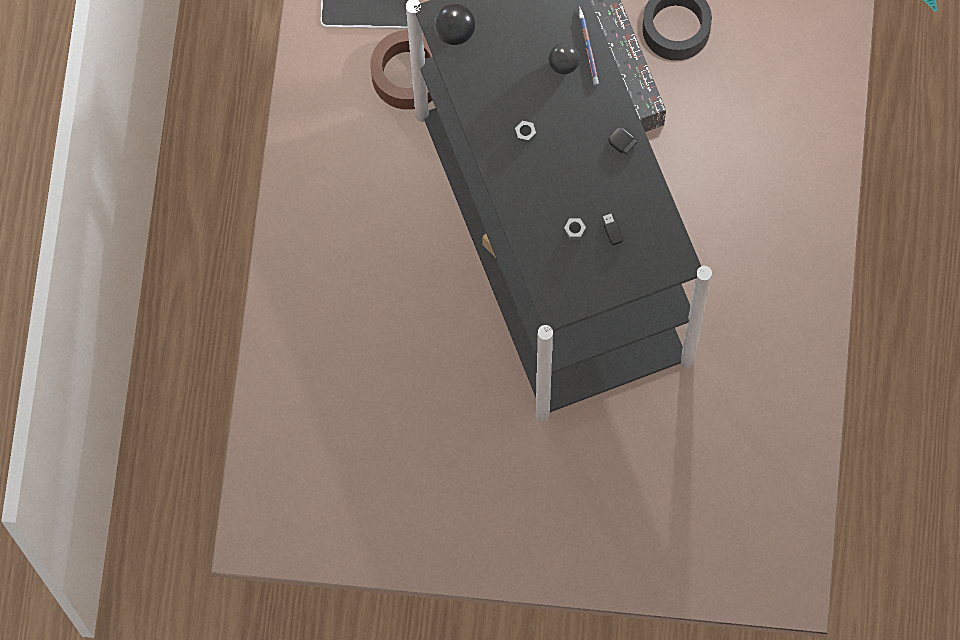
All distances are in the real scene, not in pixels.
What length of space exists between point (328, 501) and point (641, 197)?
72.2cm

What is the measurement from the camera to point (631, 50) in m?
5.044

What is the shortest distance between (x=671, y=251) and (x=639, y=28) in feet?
2.235

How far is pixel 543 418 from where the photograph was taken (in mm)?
4942

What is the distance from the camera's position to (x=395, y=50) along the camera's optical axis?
16.738 ft

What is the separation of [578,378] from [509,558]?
290mm

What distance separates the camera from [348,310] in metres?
5.012

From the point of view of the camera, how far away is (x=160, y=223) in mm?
5699

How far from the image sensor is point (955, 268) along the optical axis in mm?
5663

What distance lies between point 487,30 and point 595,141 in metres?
0.221

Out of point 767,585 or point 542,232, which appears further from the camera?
point 767,585

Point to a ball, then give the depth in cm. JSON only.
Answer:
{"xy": [564, 58], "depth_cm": 458.1}

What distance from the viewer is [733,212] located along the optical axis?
16.560 feet

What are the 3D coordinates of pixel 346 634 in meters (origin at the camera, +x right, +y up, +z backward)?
(-0.220, -0.519, -5.504)

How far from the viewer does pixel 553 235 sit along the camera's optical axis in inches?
179.36

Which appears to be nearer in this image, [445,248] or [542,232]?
[542,232]

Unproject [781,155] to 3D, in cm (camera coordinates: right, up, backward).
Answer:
(45.8, 25.0, -507.1)
